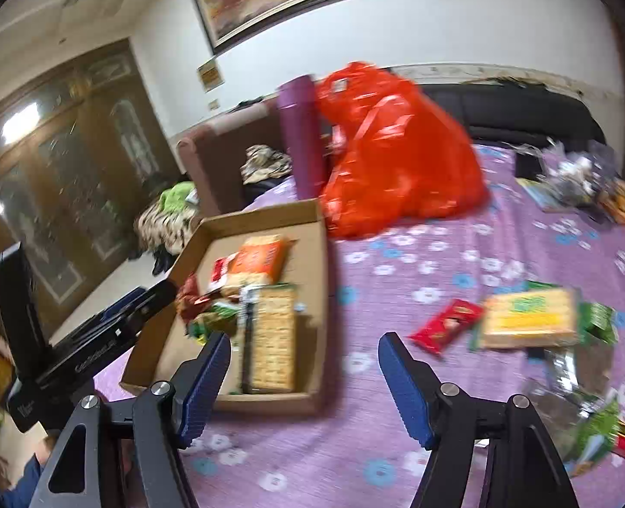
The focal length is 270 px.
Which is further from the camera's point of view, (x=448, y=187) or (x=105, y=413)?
(x=448, y=187)

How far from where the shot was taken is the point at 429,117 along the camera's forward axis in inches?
11.57

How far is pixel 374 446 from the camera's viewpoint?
149mm

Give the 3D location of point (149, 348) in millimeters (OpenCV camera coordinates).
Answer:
(-188, 107, 250)

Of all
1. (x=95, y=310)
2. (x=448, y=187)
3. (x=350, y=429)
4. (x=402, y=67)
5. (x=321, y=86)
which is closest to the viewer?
(x=350, y=429)

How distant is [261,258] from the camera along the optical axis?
1.060 ft

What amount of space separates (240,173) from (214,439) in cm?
145.8

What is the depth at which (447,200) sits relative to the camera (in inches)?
12.60

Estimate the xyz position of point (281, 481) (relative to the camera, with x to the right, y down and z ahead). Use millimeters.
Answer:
(-21, 165, 138)

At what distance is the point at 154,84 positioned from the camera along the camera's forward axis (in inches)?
93.27

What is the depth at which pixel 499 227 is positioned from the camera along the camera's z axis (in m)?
0.283

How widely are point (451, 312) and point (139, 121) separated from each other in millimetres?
3599

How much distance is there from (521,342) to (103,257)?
11.161 ft

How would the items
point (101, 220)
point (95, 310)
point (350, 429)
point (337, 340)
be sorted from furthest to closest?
point (101, 220), point (95, 310), point (337, 340), point (350, 429)

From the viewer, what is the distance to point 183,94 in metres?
2.305

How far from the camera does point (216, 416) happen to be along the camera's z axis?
7.57 inches

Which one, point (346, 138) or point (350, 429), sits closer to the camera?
point (350, 429)

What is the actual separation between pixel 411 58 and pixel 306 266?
1.633 metres

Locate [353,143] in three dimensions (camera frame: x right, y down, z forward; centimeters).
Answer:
(5.3, -14.2, 31.9)

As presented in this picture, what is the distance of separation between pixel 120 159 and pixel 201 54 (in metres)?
1.544

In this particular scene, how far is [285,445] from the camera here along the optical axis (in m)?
0.163

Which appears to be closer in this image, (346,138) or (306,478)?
(306,478)
